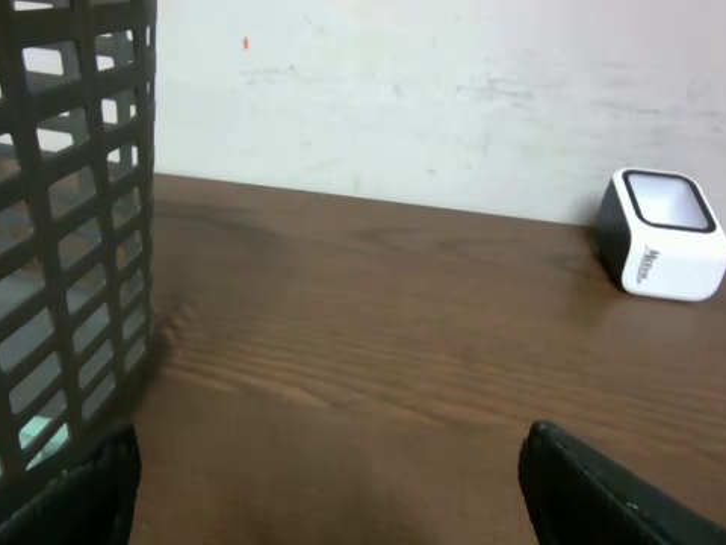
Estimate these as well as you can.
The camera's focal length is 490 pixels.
Q: What's farther from the viewpoint: pixel (301, 351) or pixel (409, 171)?
(A) pixel (409, 171)
(B) pixel (301, 351)
A: (A)
Q: Which is the more faraway one, pixel (209, 288) or pixel (658, 165)?
(A) pixel (658, 165)
(B) pixel (209, 288)
A: (A)
Q: What distance separates pixel (687, 230) from the camera?
(A) 18 inches
(B) 26 inches
A: (A)
Q: Looking at this photo, what's the depth of pixel (369, 276)?
(A) 18 inches
(B) 4 inches
(C) 9 inches
A: (A)
Q: I'd like to know the distance between pixel (409, 171) and pixel (687, 230).
(A) 34 inches
(B) 60 inches
(C) 20 inches
(D) 11 inches
A: (D)
